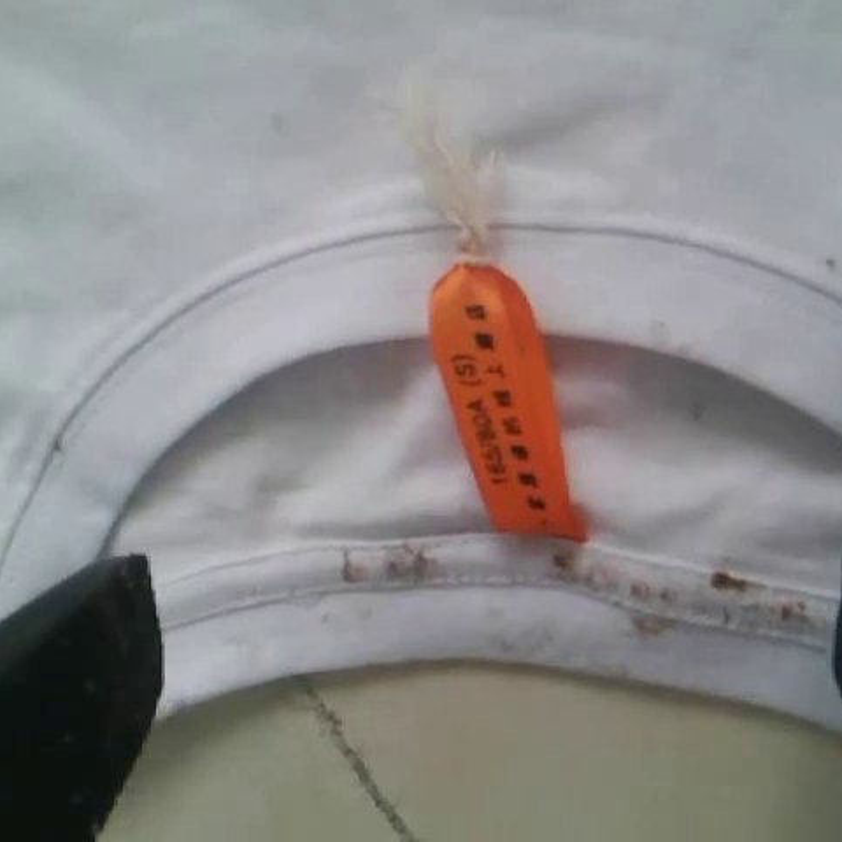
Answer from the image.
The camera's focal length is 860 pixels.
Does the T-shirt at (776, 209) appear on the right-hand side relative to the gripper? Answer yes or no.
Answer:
yes
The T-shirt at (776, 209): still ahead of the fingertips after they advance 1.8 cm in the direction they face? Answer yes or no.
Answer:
yes
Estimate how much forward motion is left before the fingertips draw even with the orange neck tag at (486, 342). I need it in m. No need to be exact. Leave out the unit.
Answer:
0.03
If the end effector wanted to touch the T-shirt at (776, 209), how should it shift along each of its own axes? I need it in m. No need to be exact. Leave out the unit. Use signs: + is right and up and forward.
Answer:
0.04, 0.05, 0.03
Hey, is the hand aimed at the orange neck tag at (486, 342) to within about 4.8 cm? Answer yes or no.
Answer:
yes
